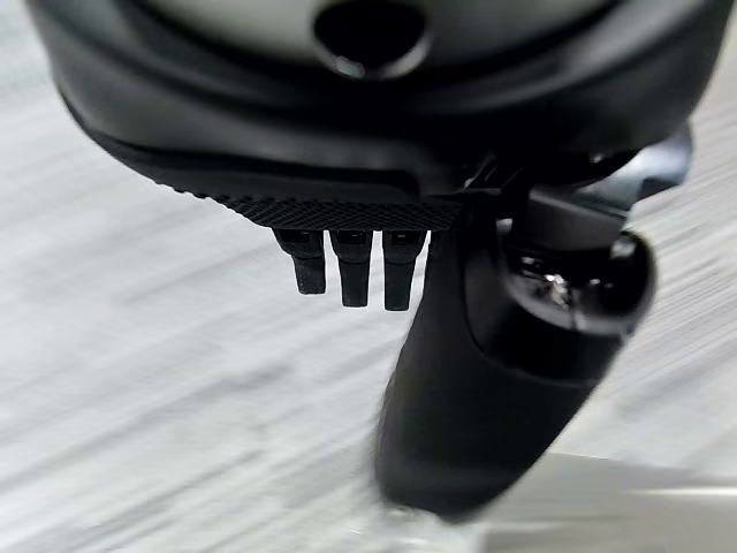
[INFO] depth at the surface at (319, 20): 4.6 cm.
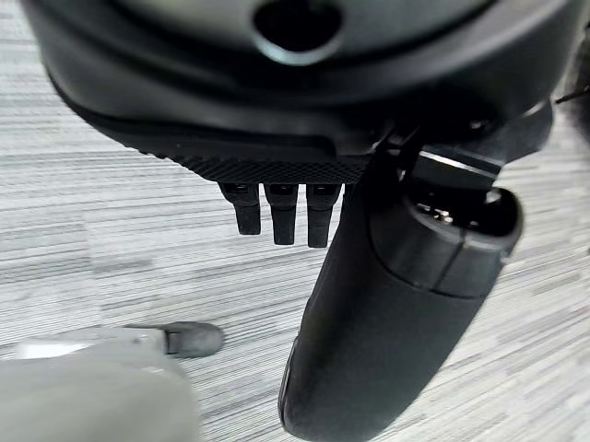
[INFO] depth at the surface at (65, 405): 20.4 cm.
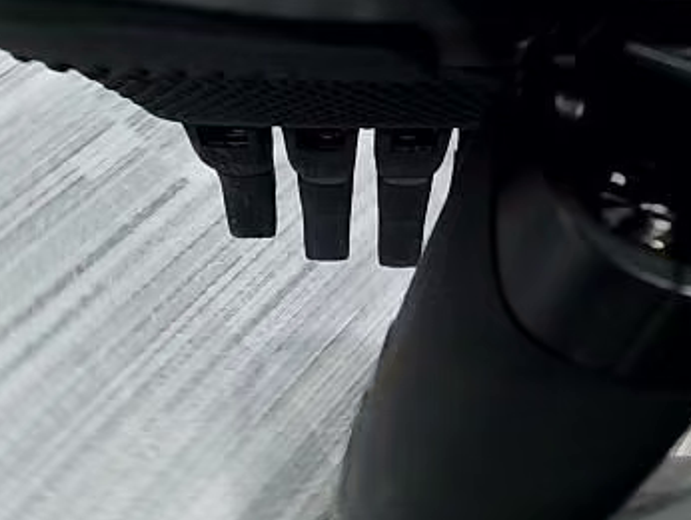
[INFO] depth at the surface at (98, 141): 63.6 cm.
